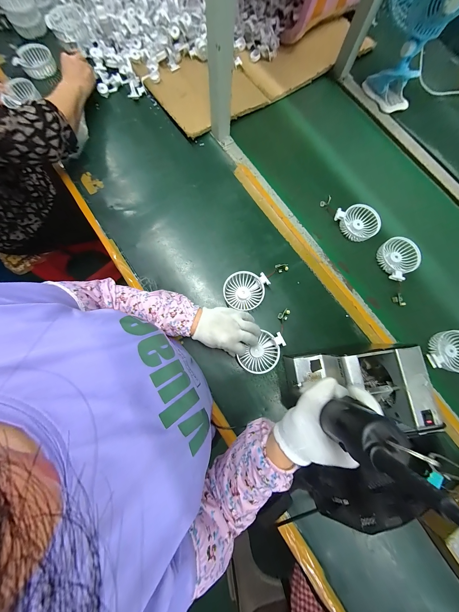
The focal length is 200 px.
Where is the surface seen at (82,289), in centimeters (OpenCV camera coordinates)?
(-24.2, -2.6, 33.2)

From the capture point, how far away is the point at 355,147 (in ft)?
1.97

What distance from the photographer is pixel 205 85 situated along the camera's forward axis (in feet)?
1.81

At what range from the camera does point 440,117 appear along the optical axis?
0.60 meters

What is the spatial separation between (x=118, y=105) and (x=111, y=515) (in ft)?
2.86

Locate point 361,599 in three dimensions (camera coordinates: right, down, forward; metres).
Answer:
(0.234, 0.522, 0.360)

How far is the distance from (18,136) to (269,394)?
0.71m

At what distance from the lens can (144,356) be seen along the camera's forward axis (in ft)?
0.86

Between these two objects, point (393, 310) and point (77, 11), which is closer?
point (393, 310)

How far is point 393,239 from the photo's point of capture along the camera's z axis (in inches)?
19.00

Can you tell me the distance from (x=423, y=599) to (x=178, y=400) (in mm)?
572

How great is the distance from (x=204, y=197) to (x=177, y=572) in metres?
0.63

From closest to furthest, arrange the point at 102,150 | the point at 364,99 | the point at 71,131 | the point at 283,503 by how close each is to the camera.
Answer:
1. the point at 283,503
2. the point at 71,131
3. the point at 102,150
4. the point at 364,99

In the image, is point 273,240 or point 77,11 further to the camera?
point 77,11

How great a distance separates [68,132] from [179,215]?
0.971 feet

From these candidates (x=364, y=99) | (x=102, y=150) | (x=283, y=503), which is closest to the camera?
(x=283, y=503)

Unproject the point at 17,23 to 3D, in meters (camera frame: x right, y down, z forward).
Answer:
(-0.573, -0.763, 0.546)

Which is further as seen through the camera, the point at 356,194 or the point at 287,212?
the point at 356,194

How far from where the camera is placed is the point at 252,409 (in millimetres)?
426

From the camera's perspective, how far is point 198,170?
53.7cm

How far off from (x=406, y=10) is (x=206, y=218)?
0.68m

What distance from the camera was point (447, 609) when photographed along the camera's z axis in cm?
34.5

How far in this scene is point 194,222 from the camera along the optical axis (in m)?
0.51
